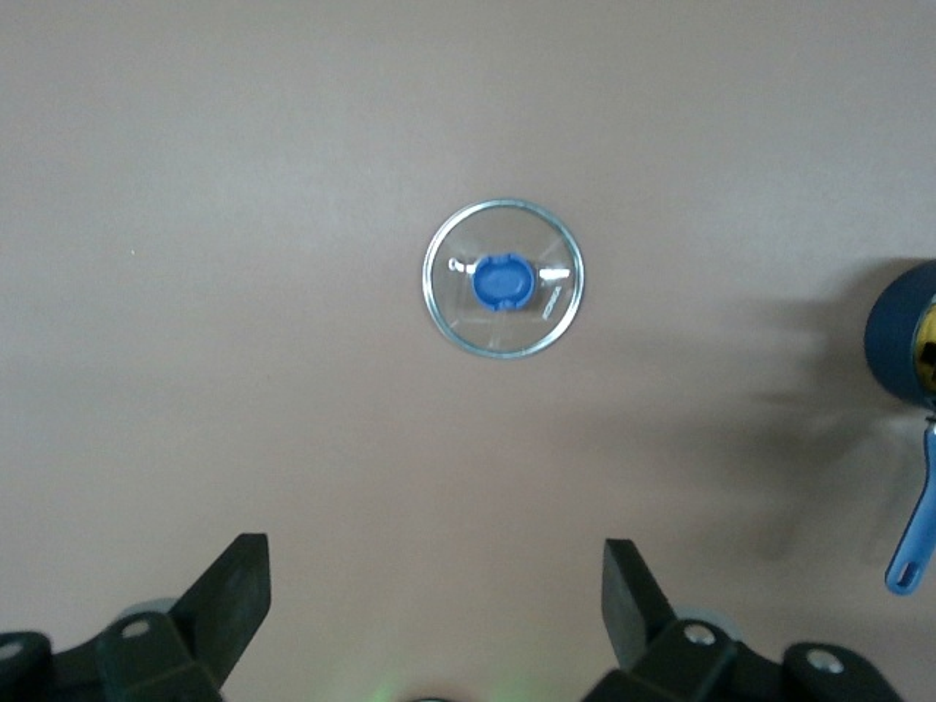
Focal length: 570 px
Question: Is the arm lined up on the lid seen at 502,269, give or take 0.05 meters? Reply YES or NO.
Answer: NO

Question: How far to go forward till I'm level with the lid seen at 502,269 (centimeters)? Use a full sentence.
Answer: The fingertips would draw level with the lid seen at 502,269 after a forward move of 40.9 centimeters.

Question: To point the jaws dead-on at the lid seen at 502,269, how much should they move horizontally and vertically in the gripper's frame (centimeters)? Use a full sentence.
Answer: In the gripper frame, pointing the fingers straight at the lid seen at 502,269 calls for a shift of 3.9 centimeters right and 11.3 centimeters up.

